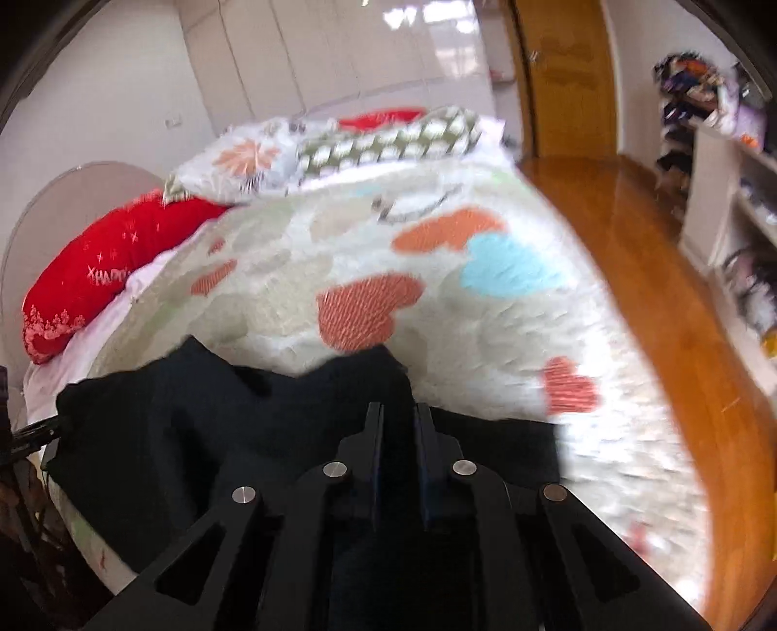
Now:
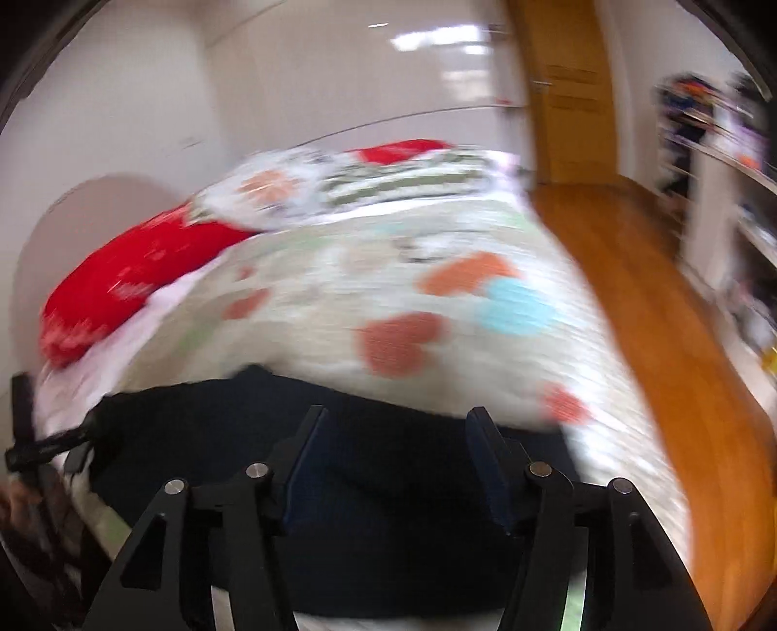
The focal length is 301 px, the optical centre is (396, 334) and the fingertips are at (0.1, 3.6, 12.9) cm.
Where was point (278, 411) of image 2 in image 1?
[217, 391]
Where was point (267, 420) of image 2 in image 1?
[207, 404]
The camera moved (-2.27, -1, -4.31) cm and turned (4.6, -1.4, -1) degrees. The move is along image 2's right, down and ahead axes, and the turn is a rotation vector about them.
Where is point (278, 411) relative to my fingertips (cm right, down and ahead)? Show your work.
Same point in image 1: (217, 391)
Lens distortion: too large to triangulate
Estimated depth ≈ 23.8 cm
Right of the camera ≈ -10.1 cm
Down from the camera ≈ 6.6 cm
Offset = (right, down, depth) - fingertips = (-10.1, 6.6, 23.8) - (0.1, 3.6, 12.9) = (-10.2, 3.0, 10.9) cm
Is that point where the fingertips would close? no
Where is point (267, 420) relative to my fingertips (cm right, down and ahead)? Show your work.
Same point in image 1: (207, 404)
Lens distortion: too large to triangulate
Estimated depth ≈ 23.4 cm
Right of the camera ≈ -11.0 cm
Down from the camera ≈ 7.3 cm
Offset = (right, down, depth) - fingertips = (-11.0, 7.3, 23.4) - (0.1, 3.6, 12.9) = (-11.1, 3.7, 10.5) cm
Is that point where the fingertips would close? no
